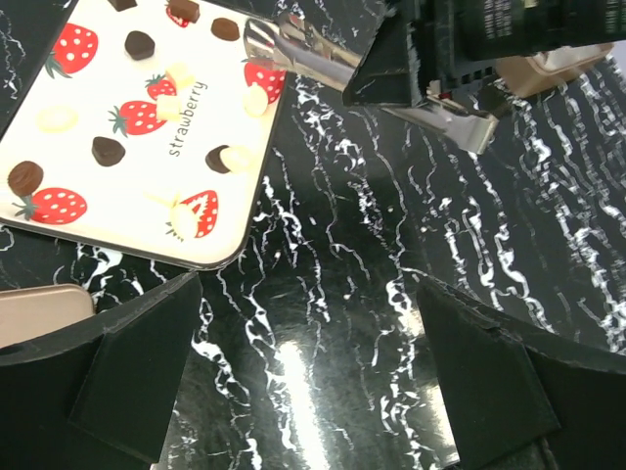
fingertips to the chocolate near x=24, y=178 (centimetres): 37.3
